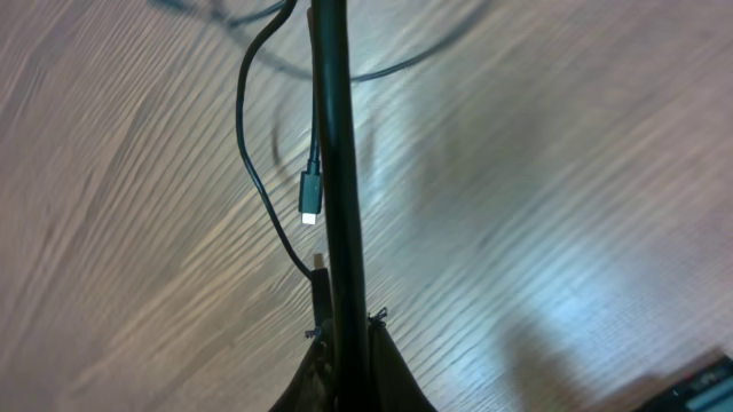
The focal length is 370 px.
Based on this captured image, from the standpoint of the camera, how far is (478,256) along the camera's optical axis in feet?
1.012

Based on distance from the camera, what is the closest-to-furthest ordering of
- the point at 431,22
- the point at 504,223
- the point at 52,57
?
the point at 431,22 < the point at 504,223 < the point at 52,57

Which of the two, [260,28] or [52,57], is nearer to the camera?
[260,28]

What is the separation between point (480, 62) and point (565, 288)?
7.67 inches

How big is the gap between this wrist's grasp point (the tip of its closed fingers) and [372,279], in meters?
0.232

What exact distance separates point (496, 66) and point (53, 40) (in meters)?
0.371

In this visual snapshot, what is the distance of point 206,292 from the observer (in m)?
0.351

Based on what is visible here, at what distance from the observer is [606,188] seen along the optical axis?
28.3cm

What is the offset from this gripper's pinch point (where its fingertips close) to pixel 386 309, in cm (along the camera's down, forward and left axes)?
(5.9, 23.5, -2.1)

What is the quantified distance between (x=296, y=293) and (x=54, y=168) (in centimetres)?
25.6

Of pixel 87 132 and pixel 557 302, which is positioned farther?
pixel 87 132

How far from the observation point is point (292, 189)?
318 mm

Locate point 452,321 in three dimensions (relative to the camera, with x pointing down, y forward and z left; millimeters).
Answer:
(102, 324, -78)

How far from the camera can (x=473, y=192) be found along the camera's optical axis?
0.298 m

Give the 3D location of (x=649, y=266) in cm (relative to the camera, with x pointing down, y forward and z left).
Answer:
(4.9, 29.2, -22.7)

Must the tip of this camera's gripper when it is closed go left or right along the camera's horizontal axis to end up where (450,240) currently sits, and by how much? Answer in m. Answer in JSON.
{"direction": "right", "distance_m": 0.073}

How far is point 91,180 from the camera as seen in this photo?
34.2 centimetres

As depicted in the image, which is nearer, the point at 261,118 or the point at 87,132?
the point at 261,118

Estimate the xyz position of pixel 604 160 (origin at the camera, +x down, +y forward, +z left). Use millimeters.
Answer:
(-33, 279, -182)

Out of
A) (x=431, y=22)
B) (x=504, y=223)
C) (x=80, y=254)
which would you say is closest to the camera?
(x=431, y=22)

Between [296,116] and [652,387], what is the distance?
0.377 meters

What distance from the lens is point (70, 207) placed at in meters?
0.352

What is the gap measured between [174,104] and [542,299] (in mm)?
351

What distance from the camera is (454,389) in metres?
0.338

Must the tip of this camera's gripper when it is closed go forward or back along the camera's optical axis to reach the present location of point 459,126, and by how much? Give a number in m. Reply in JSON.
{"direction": "forward", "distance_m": 0.193}

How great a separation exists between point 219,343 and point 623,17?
1.417ft

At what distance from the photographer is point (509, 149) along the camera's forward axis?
0.287 m
